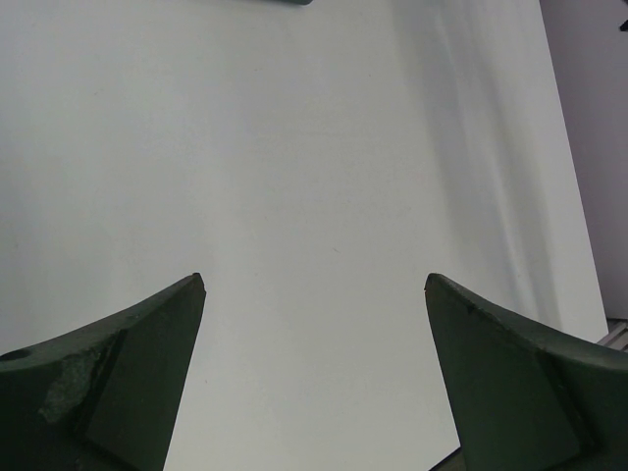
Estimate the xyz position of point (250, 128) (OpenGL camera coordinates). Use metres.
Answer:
(-0.060, 0.099, -0.344)

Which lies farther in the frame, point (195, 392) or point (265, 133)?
point (265, 133)

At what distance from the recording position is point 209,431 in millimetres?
292

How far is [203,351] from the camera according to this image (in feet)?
0.98

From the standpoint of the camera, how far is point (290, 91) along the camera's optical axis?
0.37 metres

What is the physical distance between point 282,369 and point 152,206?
173 millimetres

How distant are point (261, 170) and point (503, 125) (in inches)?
17.14

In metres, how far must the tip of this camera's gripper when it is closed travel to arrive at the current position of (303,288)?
0.21

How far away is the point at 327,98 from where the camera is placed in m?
0.40

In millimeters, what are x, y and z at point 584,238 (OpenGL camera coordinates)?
(495, -1, -703)

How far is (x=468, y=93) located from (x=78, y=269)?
530 millimetres

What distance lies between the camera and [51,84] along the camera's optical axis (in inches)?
10.29

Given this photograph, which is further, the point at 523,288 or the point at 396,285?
the point at 523,288

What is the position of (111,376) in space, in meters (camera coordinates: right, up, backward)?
(-0.046, -0.031, -0.085)

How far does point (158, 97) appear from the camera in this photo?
302 mm

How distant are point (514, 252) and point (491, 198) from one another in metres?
0.09

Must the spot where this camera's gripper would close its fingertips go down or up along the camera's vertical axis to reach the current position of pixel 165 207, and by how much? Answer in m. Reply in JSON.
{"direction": "up", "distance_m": 0.042}

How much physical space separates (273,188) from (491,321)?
27.5 cm

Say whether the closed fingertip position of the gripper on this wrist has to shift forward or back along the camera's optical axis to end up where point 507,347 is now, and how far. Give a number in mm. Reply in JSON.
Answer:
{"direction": "back", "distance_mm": 64}

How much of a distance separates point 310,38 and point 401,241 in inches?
9.36

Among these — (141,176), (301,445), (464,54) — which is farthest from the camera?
(464,54)

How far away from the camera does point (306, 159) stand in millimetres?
374

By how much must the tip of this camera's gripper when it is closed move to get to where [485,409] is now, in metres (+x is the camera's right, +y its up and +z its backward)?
(0.045, -0.026, 0.052)

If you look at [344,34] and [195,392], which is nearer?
[195,392]

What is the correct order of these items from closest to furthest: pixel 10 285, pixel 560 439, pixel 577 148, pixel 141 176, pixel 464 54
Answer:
pixel 560 439
pixel 10 285
pixel 141 176
pixel 464 54
pixel 577 148

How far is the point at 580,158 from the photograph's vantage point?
0.77m

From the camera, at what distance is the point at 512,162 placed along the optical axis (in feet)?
1.94
